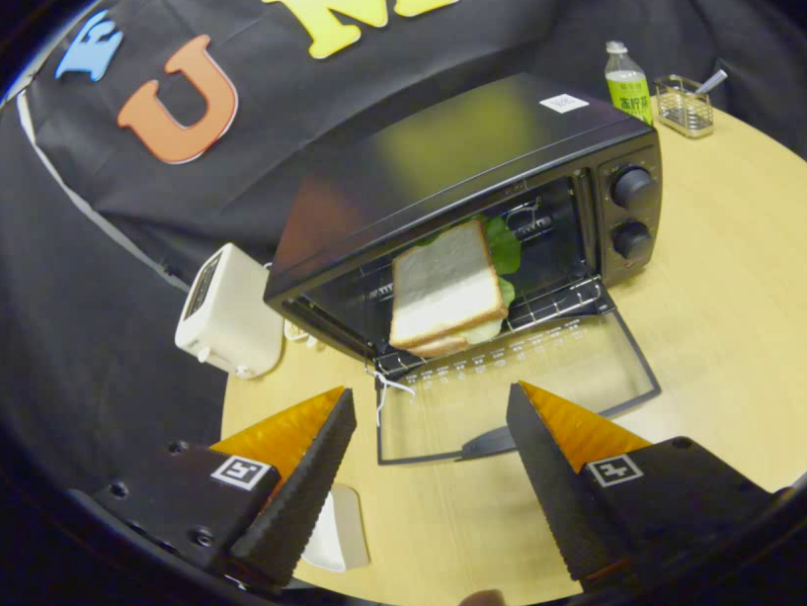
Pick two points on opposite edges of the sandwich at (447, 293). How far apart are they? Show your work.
Real span ≈ 10.5 cm
Edge pixels: (391, 317), (497, 272)
Span in the image = √((497 − 391)² + (317 − 272)²) = 115 px
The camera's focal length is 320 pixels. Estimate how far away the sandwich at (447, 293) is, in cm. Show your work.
Distance = focal length × real span / span in the image = 320 × 10.5 / 115 = 29.2 cm
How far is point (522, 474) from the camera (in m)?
0.219
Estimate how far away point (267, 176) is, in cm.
60.0
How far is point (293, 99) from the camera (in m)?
0.510
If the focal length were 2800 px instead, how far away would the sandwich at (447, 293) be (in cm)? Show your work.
Distance = focal length × real span / span in the image = 2800 × 10.5 / 115 = 255.7 cm
